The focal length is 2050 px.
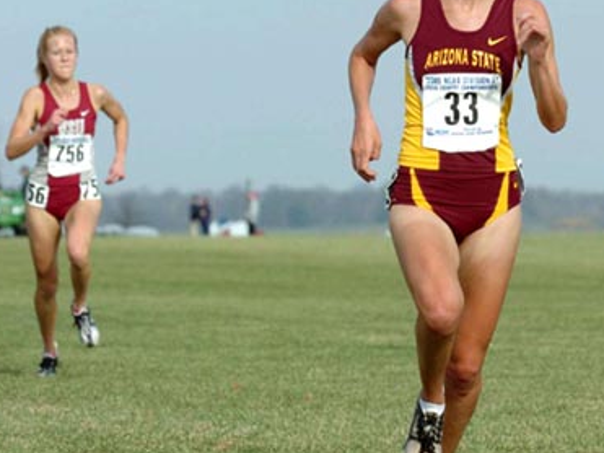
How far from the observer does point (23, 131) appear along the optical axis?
49.4ft

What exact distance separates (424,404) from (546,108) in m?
1.26

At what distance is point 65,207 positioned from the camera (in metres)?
15.3

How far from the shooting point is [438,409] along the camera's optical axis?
8052 millimetres

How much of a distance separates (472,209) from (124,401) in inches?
239

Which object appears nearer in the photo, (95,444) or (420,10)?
(420,10)

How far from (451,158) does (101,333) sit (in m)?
14.4

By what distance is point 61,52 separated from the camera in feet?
49.8

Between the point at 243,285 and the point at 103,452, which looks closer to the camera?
the point at 103,452

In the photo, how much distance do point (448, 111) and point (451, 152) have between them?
0.52 ft

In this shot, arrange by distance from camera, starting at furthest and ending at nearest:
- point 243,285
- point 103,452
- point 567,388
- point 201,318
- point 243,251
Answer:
point 243,251
point 243,285
point 201,318
point 567,388
point 103,452

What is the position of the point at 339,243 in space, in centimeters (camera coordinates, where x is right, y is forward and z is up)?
(119, 6500, -54)

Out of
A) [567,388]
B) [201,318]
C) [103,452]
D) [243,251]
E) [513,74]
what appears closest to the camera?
[513,74]

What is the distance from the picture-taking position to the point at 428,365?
8027mm

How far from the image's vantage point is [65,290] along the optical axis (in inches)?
1338

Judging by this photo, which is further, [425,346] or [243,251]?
[243,251]

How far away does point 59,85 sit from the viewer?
15.4m

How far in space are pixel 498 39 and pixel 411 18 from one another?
369mm

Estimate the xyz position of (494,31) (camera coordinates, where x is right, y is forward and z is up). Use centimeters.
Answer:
(74, 791, 75)

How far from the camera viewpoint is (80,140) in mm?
15384

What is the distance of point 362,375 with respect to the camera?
52.8 feet

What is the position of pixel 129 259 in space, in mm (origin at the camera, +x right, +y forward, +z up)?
(-3999, 47525, -773)

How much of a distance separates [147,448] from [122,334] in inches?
434
